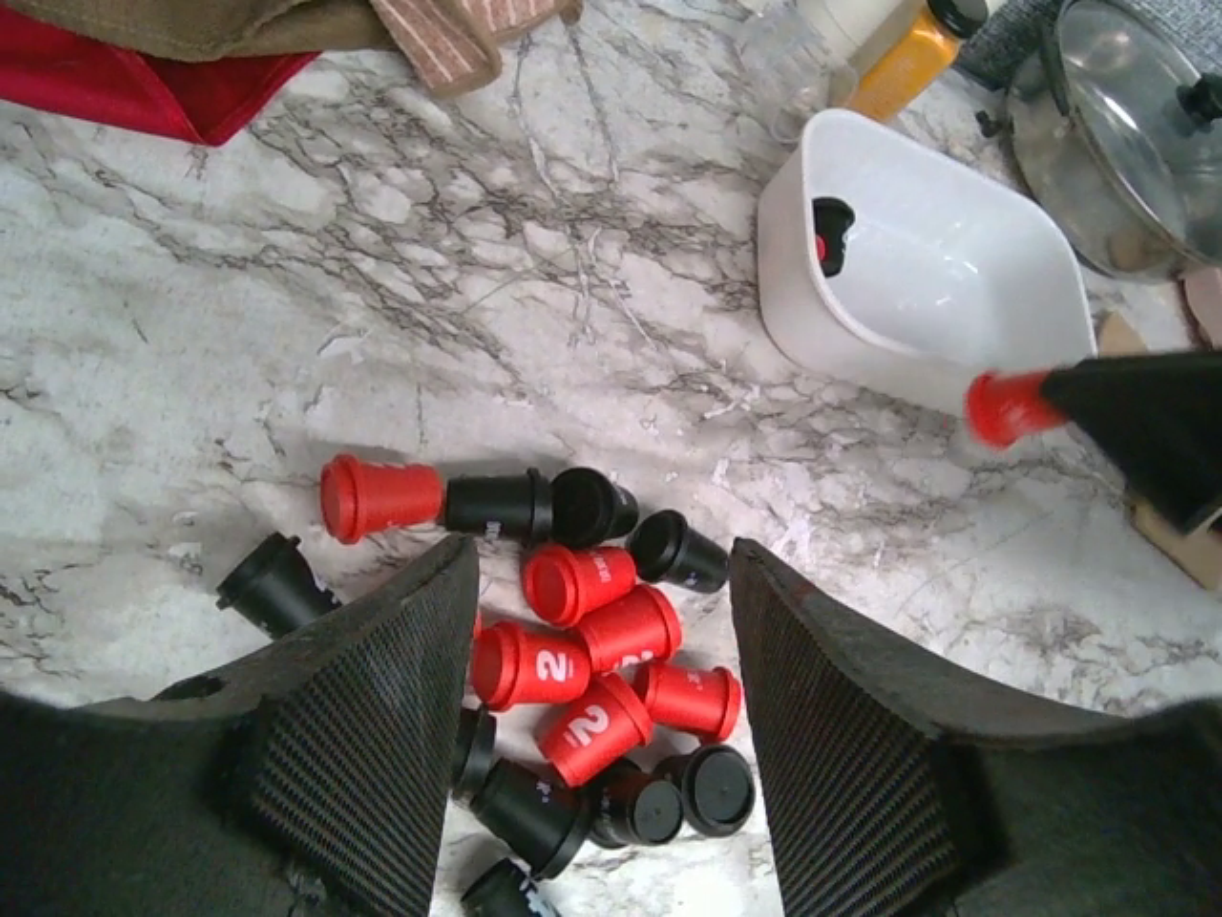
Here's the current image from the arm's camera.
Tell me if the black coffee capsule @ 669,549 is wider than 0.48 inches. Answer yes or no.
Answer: yes
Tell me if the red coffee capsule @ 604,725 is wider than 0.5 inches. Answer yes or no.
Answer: yes
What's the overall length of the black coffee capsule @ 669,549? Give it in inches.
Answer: 2
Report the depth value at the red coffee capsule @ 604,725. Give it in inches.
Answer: 12
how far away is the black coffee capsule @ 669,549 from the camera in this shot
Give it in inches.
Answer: 13
